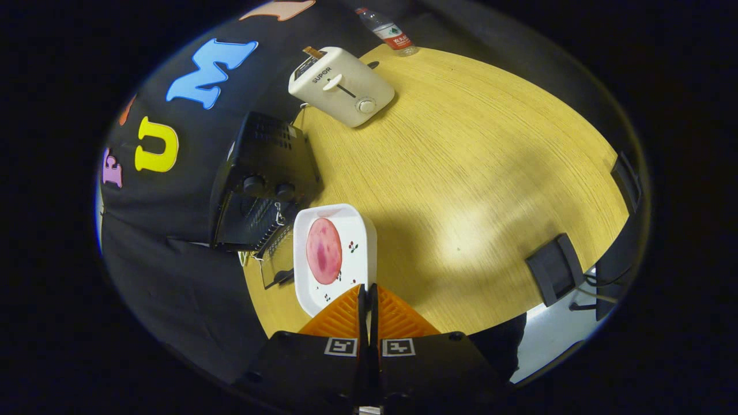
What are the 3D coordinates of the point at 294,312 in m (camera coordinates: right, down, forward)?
(-0.200, 0.292, 0.365)

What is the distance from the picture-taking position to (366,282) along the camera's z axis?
135 millimetres

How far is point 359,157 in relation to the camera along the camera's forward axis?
1.051 ft

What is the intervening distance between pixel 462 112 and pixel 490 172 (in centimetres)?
12.3

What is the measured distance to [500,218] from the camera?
16.6cm

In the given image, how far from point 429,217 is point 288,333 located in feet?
0.664

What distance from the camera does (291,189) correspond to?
1.029 ft

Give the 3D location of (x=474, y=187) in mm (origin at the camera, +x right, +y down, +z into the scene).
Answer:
(117, -31, 193)

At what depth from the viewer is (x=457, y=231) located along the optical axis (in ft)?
0.642

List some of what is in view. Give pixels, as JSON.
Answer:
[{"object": "ham", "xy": [323, 251]}, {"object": "plate", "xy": [357, 271]}]

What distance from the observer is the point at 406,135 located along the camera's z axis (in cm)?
27.0

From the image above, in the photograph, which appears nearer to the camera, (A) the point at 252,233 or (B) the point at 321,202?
(B) the point at 321,202

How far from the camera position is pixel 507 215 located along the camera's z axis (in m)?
0.162

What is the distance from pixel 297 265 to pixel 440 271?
0.179 m

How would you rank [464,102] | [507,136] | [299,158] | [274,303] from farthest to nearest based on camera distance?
[274,303] > [299,158] > [464,102] > [507,136]

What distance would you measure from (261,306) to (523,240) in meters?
0.811

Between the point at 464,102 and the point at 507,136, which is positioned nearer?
the point at 507,136

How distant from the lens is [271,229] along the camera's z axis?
1.301 feet
